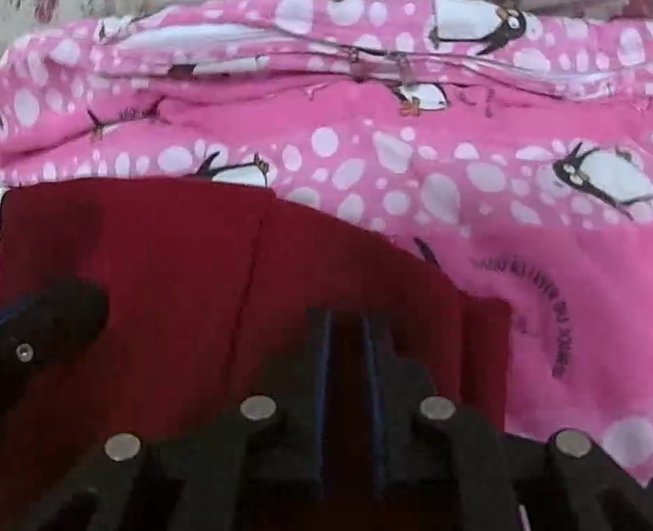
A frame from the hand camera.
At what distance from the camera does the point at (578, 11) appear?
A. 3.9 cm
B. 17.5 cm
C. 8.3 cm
B
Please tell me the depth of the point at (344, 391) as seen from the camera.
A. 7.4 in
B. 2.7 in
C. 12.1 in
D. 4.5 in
D
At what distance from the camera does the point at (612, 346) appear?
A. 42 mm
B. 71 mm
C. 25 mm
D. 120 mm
D
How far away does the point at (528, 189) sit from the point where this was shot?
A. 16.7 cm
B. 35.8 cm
A
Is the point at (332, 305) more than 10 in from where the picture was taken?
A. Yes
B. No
B
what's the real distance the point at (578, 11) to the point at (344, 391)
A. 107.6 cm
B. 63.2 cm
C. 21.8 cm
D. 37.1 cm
C
